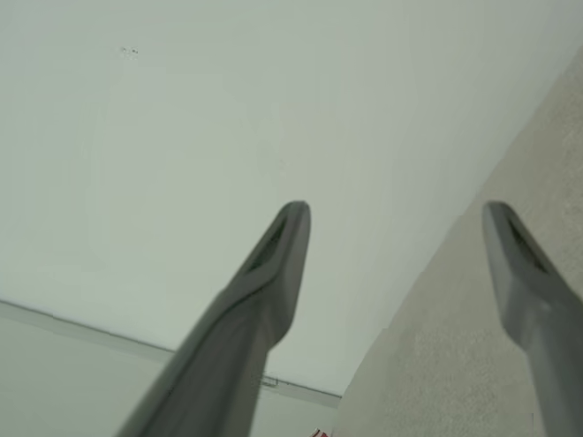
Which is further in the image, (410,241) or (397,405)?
(410,241)

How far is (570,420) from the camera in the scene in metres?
0.057

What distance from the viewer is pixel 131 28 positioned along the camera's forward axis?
66.4cm

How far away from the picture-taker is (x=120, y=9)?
651 mm

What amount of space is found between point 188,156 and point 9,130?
32.6 centimetres

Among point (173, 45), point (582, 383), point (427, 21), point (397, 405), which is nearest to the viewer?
point (582, 383)

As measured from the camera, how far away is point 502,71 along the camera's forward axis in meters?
0.539

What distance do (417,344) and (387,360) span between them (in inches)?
4.33

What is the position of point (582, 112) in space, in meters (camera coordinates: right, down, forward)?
(0.220, -0.081, 0.287)

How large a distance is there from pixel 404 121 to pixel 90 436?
34.92 inches

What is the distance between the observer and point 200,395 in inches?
2.71

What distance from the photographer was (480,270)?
367 millimetres

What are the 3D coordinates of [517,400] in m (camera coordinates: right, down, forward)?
(0.140, 0.116, 0.254)

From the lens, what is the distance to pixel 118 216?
92.5 cm

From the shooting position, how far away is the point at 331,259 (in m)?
0.856

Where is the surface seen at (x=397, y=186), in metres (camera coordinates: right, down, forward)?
(0.176, -0.053, 0.706)

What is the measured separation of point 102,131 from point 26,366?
571 mm

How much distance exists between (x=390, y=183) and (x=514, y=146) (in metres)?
0.315

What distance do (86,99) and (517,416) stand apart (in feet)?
2.507

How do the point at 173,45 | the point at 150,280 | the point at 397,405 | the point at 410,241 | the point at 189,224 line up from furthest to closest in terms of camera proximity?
the point at 150,280, the point at 189,224, the point at 410,241, the point at 173,45, the point at 397,405

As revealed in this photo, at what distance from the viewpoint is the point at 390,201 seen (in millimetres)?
729

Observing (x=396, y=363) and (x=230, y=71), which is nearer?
(x=396, y=363)

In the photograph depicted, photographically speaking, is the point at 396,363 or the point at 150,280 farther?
the point at 150,280
